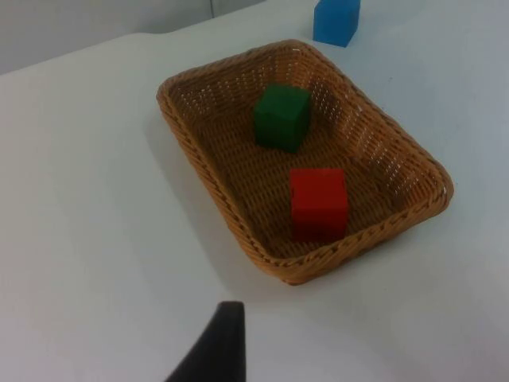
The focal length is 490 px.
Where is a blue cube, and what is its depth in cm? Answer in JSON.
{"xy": [336, 16], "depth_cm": 64.9}
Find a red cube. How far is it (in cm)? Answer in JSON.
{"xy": [319, 189], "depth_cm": 43.5}
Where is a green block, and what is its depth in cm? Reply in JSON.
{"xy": [281, 111], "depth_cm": 50.6}
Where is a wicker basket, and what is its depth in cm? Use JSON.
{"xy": [398, 186], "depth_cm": 47.8}
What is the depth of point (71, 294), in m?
0.448
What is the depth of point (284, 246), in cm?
45.8
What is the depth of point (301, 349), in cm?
40.6
